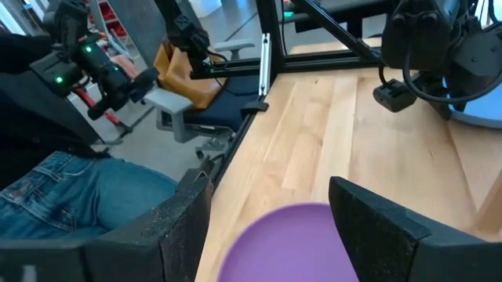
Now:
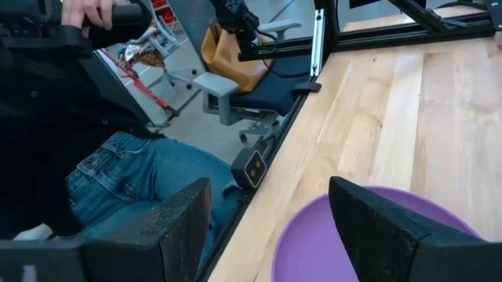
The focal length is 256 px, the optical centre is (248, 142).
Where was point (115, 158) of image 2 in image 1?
[50, 182]
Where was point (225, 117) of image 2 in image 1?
[179, 135]
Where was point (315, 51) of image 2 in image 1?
[263, 72]
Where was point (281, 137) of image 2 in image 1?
[230, 156]
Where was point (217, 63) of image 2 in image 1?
[170, 80]
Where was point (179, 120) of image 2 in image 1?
[132, 137]
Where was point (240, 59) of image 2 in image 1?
[192, 78]
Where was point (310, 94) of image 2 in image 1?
[258, 113]
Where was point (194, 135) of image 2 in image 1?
[148, 153]
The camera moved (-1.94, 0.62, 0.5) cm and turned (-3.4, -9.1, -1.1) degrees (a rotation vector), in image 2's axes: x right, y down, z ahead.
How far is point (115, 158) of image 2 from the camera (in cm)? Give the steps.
Same point in image 1: (50, 182)
Lens distortion: small
With the camera's turn undone = (50, 182) rotated by (3.4, 9.1, 1.1) degrees = (109, 160)
Parallax in x = 109 − 115 = -6 px, too small to triangulate
Estimated depth ≈ 59.0 cm
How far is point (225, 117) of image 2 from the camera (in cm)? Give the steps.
Same point in image 1: (179, 135)
Lens distortion: small
With the camera's turn undone = (179, 135) rotated by (3.4, 9.1, 1.1) degrees = (221, 119)
Parallax in x = 221 − 225 = -4 px, too small to triangulate
Estimated depth ≈ 121.6 cm
